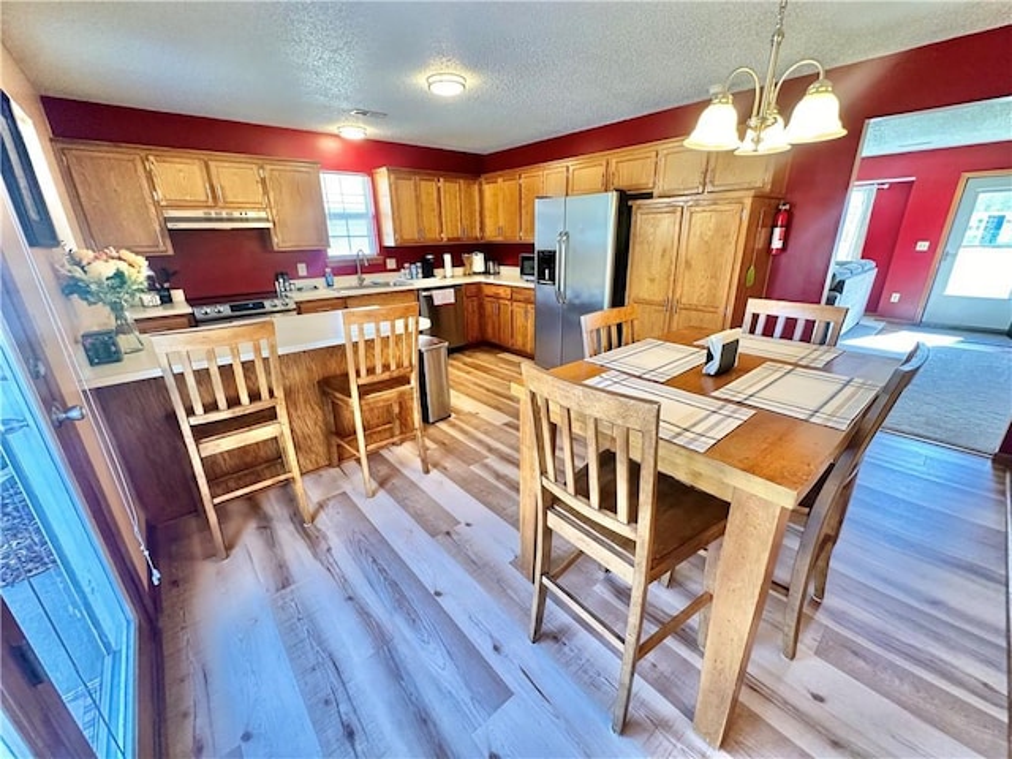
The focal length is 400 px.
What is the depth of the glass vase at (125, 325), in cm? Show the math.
Edge pixels: (116, 303), (134, 352)
Actual size ~ 28.1 cm
Size in the image = sqrt((134 - 116)**2 + (352 - 303)**2) = 52 px
Depth = focal length * actual size / size in the image = 400 * 28.1 / 52 = 216.2 cm
